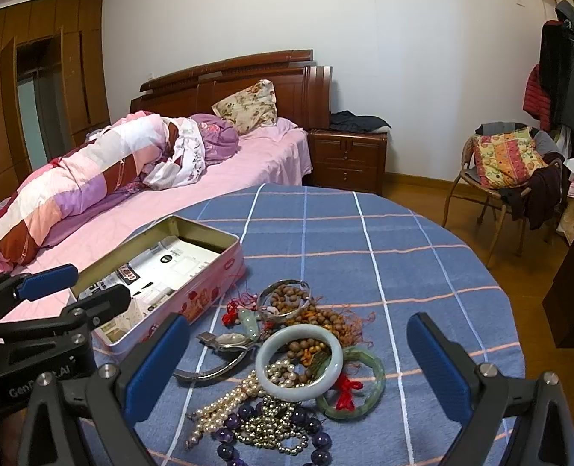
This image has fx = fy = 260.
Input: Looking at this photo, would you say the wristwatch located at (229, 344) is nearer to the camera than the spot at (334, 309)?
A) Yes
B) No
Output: A
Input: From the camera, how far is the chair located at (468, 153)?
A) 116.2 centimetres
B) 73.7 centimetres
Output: A
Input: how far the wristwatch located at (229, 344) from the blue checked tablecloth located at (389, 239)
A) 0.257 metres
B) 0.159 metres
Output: A
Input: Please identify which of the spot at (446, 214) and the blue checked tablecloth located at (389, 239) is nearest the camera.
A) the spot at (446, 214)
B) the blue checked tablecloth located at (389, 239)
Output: B
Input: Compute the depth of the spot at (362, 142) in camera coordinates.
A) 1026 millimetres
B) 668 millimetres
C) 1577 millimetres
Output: C
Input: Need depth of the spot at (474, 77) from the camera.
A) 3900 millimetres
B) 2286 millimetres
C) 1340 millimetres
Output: C
